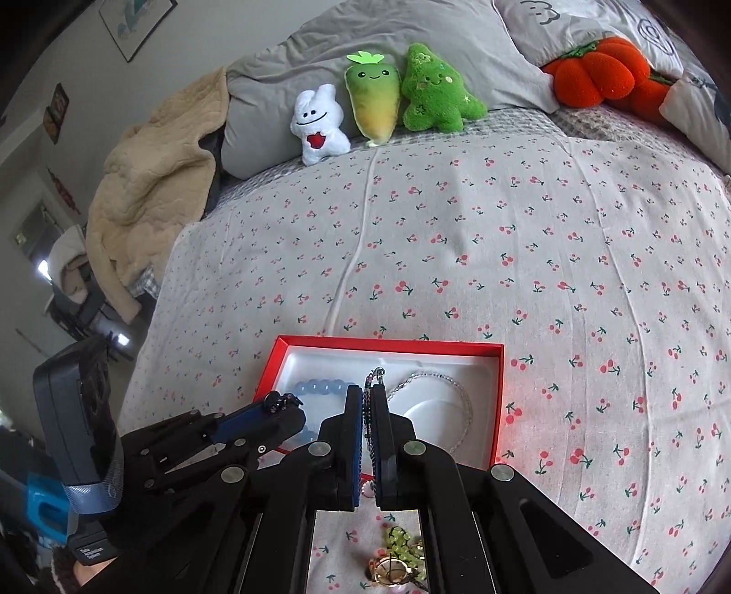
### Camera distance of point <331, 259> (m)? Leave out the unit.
0.343

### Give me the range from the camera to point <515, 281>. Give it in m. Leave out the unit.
0.229

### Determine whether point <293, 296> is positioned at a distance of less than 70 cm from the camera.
Yes.

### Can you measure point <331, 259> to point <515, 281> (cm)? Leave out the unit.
21.6

